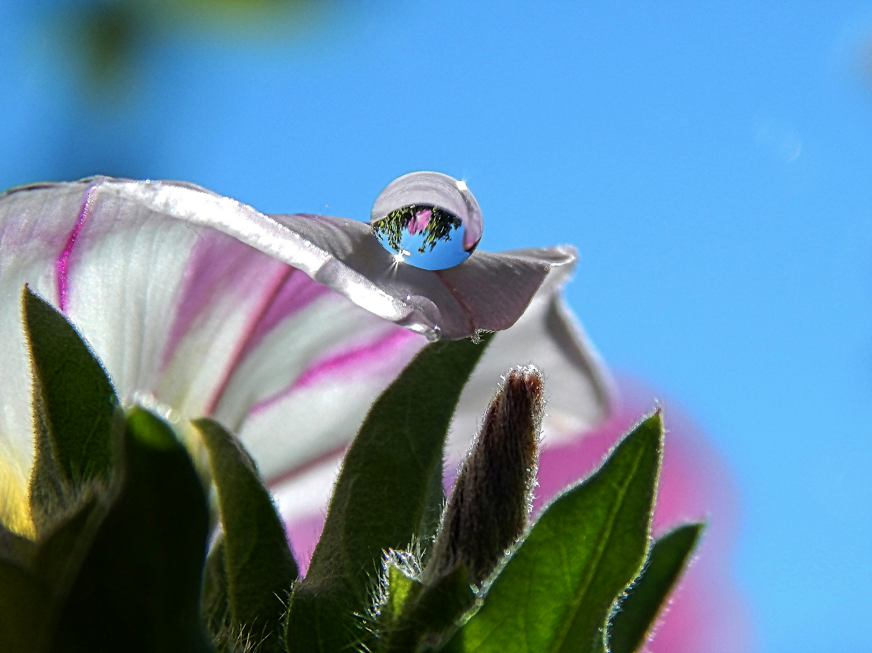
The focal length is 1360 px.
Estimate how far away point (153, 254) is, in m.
0.077
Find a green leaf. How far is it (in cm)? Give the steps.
Position in the image: (381, 494)
Edges: (308, 649), (460, 340)
Apparent size = sqrt((460 - 308)^2 + (649 - 340)^2) = 344 px
Real size ≈ 1.9 cm
Distance from the camera = focal length * real size / apparent size = 1360 * 1.9 / 344 = 7.5 cm
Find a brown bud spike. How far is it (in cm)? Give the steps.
Position in the image: (494, 482)
Edges: (434, 581), (534, 367)
Apparent size = sqrt((534 - 434)^2 + (581 - 367)^2) = 236 px
Real size ≈ 1.2 cm
Distance from the camera = focal length * real size / apparent size = 1360 * 1.2 / 236 = 6.9 cm
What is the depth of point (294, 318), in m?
0.084
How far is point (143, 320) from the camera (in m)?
0.080
